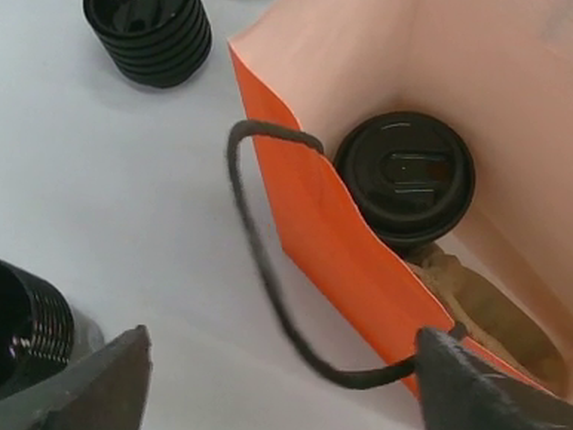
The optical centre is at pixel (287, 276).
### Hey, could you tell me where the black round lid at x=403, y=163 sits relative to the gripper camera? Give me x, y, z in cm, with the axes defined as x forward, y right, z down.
[35.7, 7.1, -6.9]

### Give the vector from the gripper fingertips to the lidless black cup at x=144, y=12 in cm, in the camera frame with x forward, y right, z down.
[31.5, -11.3, -23.0]

